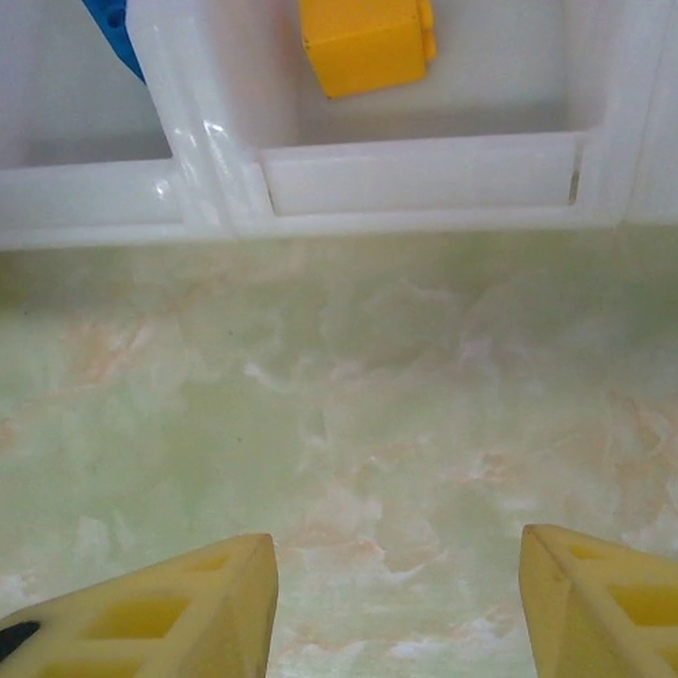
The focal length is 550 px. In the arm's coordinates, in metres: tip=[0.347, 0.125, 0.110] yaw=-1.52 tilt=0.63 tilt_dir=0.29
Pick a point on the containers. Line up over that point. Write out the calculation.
Containers: at (425, 177)
Where the gripper would land: (445, 494)
Offset right in the image ≈ 0.002 m
Offset up in the image ≈ 0.094 m
Image right, in the arm's axes = (cos(yaw), sin(yaw)) = (cos(-1.52), sin(-1.52)) = (0.051, -0.999)
Image up, in the arm's axes = (-sin(yaw), cos(yaw)) = (0.999, 0.051)
Move = offset right × image right + offset up × image up = 0.002 × (0.051, -0.999) + 0.094 × (0.999, 0.051) = (0.094, 0.003) m
Target = tip + move = (0.347, 0.125) + (0.094, 0.003) = (0.441, 0.128) m
Distance to move = √(0.094² + 0.003²) = 0.094 m
Lined up before the move (within 0.02 m)? 0.094 ≥ 0.02, so no
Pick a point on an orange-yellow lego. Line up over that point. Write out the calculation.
Orange-yellow lego: at (362, 43)
Where the gripper would land: (445, 494)
Offset right in the image ≈ -0.017 m
Offset up in the image ≈ 0.145 m
Image right, in the arm's axes = (cos(yaw), sin(yaw)) = (cos(-1.52), sin(-1.52)) = (0.051, -0.999)
Image up, in the arm's axes = (-sin(yaw), cos(yaw)) = (0.999, 0.051)
Move = offset right × image right + offset up × image up = -0.017 × (0.051, -0.999) + 0.145 × (0.999, 0.051) = (0.144, 0.024) m
Target = tip + move = (0.347, 0.125) + (0.144, 0.024) = (0.491, 0.149) m
Distance to move = √(0.144² + 0.024²) = 0.146 m
Lined up before the move (within 0.02 m)? 0.146 ≥ 0.02, so no
